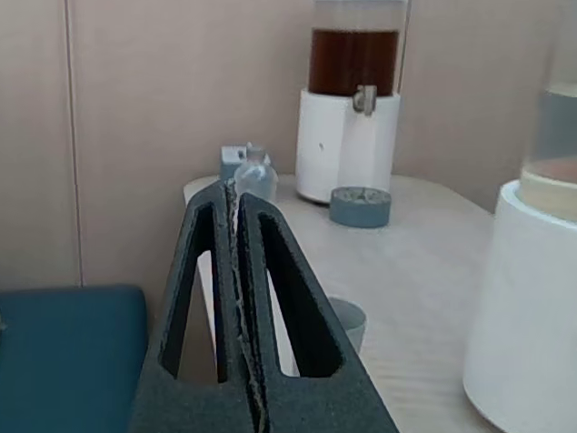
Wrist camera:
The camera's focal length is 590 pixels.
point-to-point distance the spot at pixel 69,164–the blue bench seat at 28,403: 0.64 m
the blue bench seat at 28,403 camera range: 1.06 m
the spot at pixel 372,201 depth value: 1.24 m
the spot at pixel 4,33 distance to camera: 1.29 m
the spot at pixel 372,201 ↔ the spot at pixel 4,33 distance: 0.91 m
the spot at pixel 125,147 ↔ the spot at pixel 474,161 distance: 0.95 m
